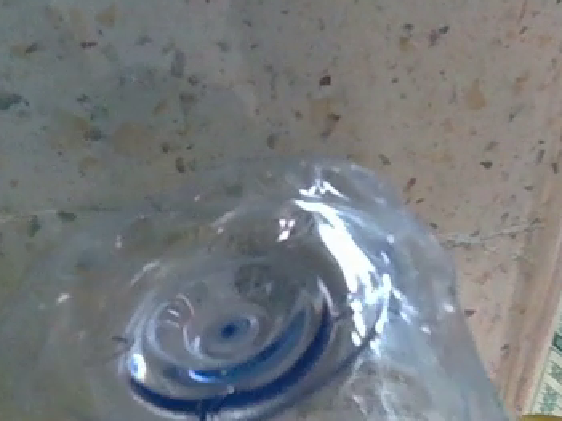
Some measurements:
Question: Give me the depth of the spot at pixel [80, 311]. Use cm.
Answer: 8 centimeters

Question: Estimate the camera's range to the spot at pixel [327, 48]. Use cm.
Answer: 9 centimeters

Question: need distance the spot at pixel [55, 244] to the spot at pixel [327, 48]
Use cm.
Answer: 4 centimeters

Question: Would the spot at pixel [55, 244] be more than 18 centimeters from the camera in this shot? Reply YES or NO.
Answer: NO

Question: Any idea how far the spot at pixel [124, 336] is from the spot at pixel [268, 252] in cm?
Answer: 2 centimeters

